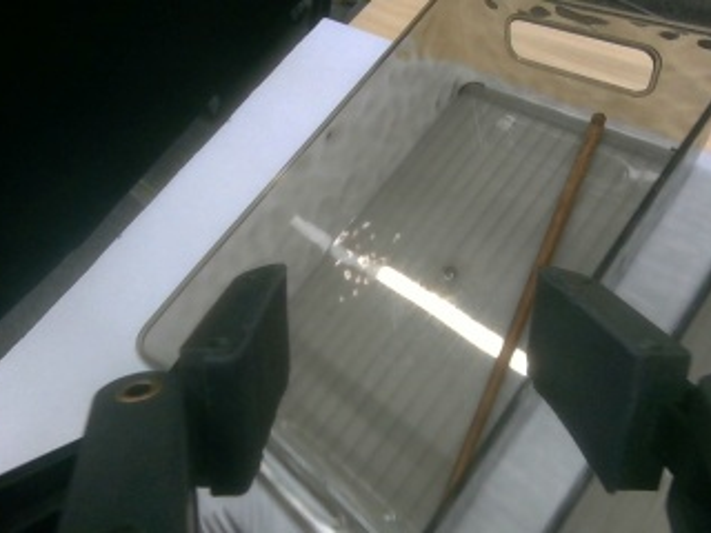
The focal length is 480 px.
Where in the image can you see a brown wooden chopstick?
(527, 296)

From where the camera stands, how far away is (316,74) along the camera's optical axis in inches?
14.94

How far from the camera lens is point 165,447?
5.7 cm

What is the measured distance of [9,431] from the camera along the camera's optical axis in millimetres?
321

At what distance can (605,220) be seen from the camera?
0.26 metres

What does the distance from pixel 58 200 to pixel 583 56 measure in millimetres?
1221

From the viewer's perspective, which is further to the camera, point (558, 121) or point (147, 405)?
point (558, 121)

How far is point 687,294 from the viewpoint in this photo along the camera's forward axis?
230 mm

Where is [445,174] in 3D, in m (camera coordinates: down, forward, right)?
(-0.058, 0.301, 0.056)

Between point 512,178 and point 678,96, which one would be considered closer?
point 678,96

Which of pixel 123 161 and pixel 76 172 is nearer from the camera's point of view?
pixel 76 172

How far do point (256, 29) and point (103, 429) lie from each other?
1425mm

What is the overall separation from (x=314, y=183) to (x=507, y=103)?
0.465 ft

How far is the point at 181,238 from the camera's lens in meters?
0.35

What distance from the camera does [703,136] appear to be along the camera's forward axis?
8.06 inches

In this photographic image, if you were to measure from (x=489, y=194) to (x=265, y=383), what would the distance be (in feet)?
0.76

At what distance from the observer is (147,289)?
33.9cm

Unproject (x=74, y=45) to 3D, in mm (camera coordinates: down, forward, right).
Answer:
(-451, 990, -573)
